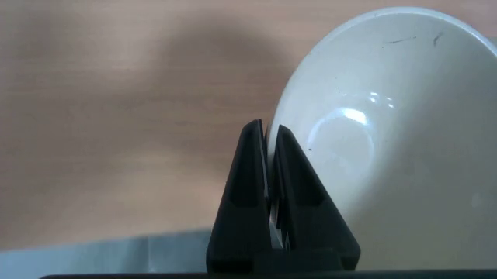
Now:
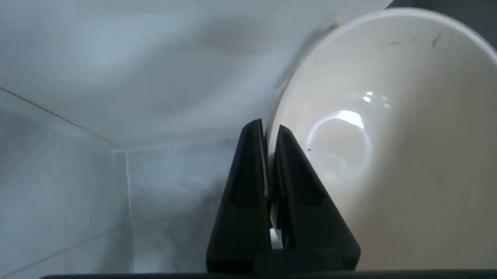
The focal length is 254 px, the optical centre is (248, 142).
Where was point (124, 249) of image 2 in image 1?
out of view
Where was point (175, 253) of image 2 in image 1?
out of view
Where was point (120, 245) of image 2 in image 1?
out of view
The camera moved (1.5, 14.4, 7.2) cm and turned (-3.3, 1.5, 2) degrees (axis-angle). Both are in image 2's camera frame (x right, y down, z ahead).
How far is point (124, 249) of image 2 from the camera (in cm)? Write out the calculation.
Same point in image 1: out of view, so can't triangulate
Estimated depth ≈ 73.6 cm
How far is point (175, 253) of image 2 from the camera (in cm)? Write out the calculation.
Same point in image 1: out of view, so can't triangulate
Estimated depth ≈ 78.3 cm
